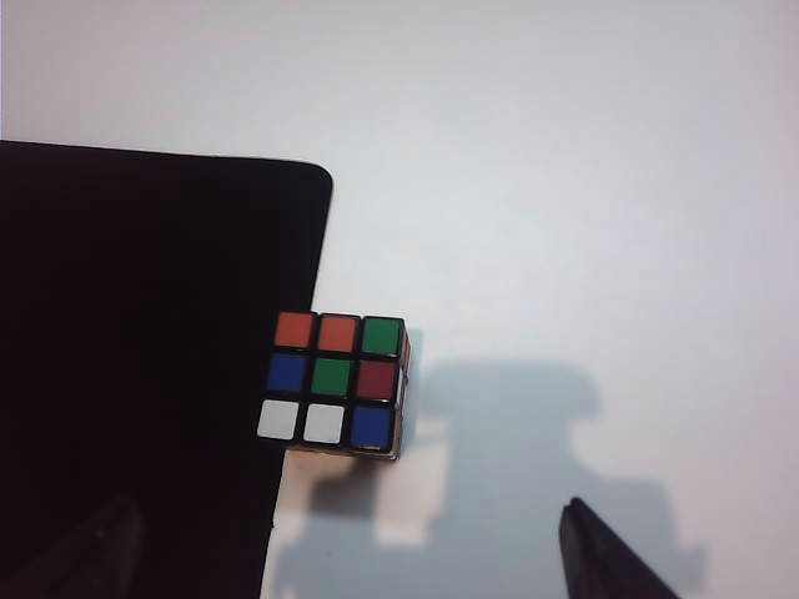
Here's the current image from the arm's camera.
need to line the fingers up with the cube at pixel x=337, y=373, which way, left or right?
left

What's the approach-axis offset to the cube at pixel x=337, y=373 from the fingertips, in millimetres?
roughly 123 millimetres

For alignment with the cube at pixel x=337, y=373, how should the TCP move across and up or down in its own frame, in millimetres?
left: 22 millimetres, down: 69 millimetres

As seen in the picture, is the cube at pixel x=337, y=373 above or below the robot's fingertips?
above

